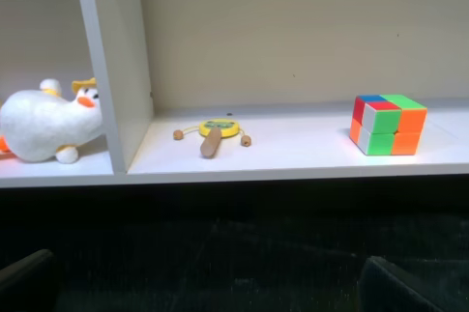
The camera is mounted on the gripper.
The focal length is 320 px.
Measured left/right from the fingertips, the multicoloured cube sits 17 cm to the right.
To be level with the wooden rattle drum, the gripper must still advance 29 cm.
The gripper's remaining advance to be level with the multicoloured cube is 22 cm.
